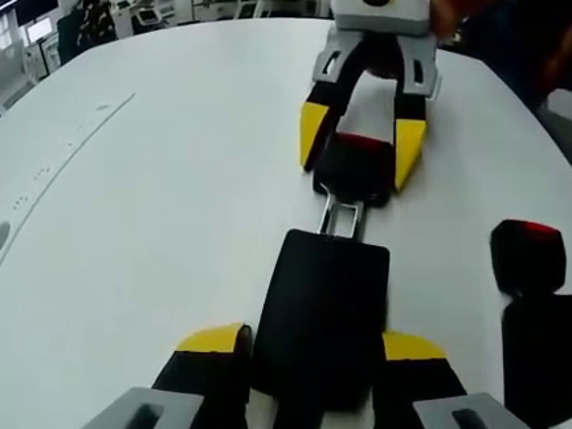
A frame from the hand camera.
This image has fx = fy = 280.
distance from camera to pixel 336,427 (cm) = 10
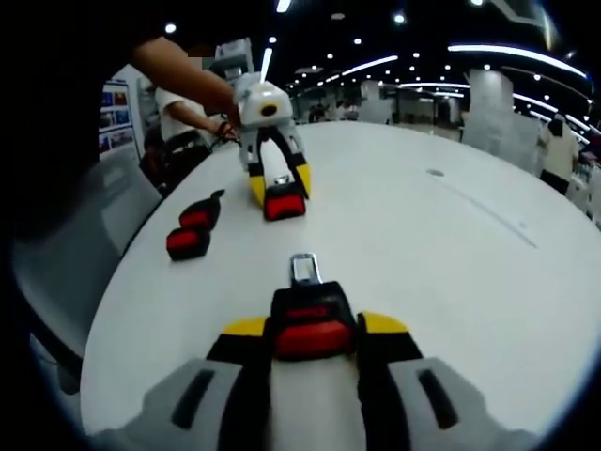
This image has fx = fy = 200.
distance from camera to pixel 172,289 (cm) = 16
